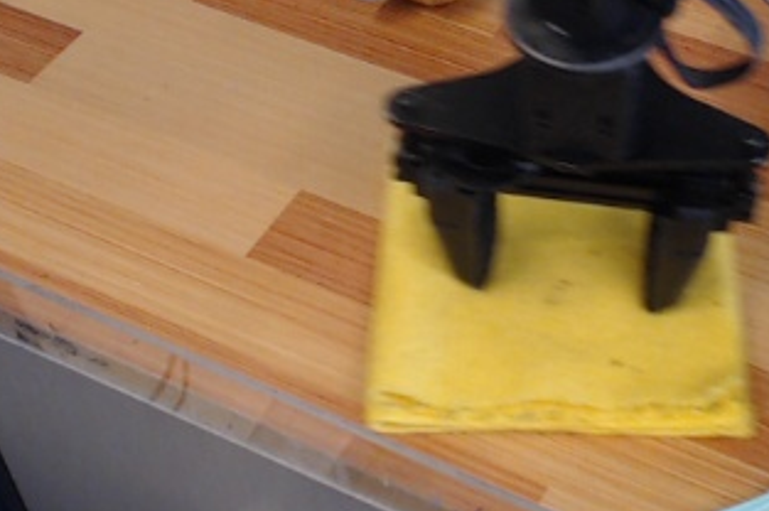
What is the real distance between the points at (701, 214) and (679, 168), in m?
0.018
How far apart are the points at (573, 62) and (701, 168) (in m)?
0.068
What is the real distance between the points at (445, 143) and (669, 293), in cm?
8.0
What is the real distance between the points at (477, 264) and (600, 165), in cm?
6.0
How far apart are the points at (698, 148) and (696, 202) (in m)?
0.016
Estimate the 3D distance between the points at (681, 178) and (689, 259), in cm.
2.6
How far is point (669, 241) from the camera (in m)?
0.409
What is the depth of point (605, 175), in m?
0.410
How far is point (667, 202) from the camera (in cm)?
40.5
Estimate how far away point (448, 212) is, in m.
0.411
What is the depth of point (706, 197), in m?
0.401
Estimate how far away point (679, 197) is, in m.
0.401
